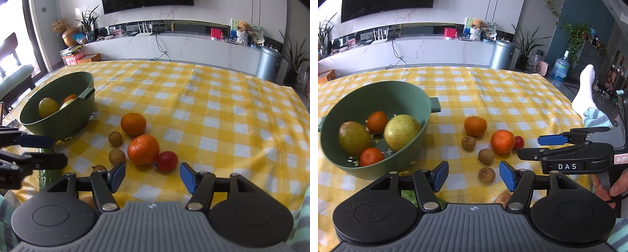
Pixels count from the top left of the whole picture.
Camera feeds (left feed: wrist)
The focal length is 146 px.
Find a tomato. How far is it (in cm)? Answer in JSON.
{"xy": [167, 161], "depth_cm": 19.6}
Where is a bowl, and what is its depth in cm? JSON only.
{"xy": [64, 124], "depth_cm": 22.3}
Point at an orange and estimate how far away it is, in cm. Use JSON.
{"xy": [143, 149], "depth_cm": 19.2}
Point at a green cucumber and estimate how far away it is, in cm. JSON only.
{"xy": [47, 174], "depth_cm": 17.2}
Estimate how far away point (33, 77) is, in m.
1.881
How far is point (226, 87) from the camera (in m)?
0.353
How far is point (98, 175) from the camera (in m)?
0.093
